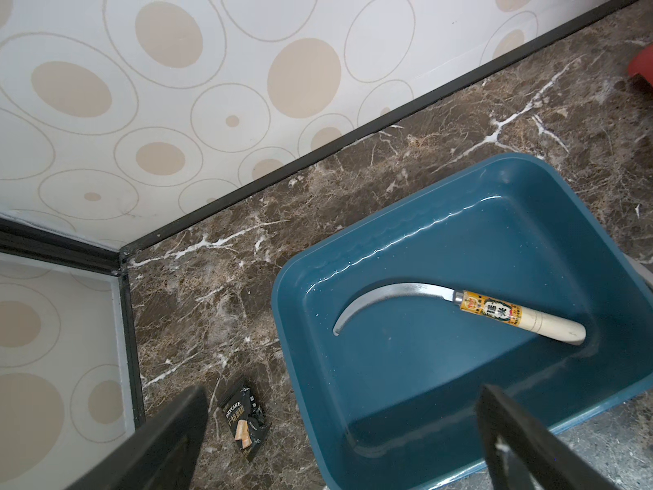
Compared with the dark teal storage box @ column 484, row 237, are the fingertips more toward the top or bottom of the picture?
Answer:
bottom
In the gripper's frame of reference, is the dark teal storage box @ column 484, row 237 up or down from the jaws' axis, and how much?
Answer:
down 6.6 cm
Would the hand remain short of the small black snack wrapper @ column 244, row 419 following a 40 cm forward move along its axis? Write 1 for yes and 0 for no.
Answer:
0
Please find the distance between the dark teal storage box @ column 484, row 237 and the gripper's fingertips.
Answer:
32.5 cm
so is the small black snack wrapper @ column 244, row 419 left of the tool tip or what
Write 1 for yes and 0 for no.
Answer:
1
